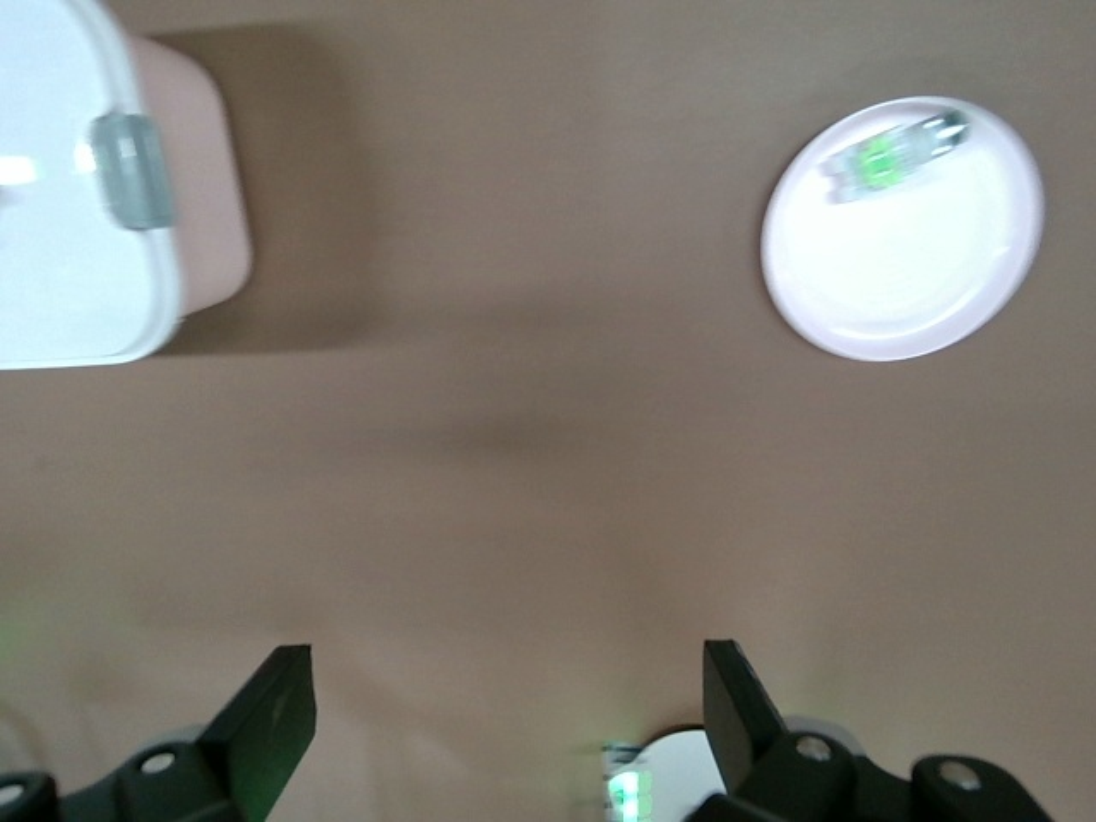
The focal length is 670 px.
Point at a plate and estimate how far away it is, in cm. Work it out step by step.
Position in the image: (887, 274)
Opposite edges: (848, 119), (958, 339)
Size in the image = √((958 - 848)² + (339 - 119)²) = 246 px
Physical size ≈ 18.2 cm
Depth = focal length × physical size / size in the image = 670 × 18.2 / 246 = 49.6 cm
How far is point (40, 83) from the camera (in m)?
0.397
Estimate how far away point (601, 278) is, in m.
0.533
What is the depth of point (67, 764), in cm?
81.2
